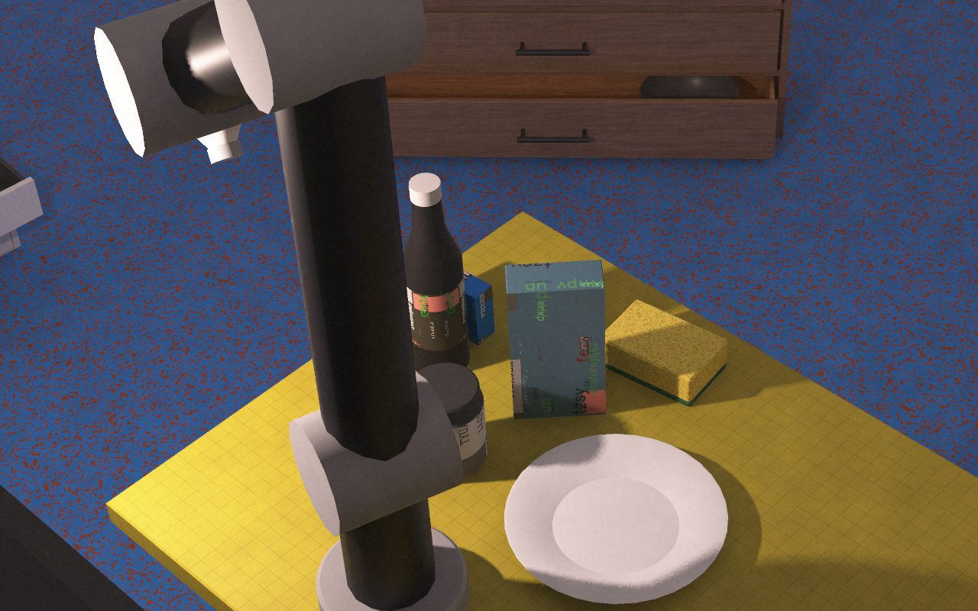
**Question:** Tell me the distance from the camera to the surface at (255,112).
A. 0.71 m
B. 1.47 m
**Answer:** B.

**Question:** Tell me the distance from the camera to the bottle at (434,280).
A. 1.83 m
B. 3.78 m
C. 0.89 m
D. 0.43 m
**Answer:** A.

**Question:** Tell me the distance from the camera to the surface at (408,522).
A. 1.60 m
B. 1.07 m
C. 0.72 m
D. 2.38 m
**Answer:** A.

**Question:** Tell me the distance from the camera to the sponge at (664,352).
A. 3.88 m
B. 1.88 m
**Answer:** B.

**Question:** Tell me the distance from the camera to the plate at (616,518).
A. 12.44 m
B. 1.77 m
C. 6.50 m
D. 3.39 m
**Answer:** B.

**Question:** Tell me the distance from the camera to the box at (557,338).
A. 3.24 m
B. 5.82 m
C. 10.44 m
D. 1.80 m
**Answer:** D.

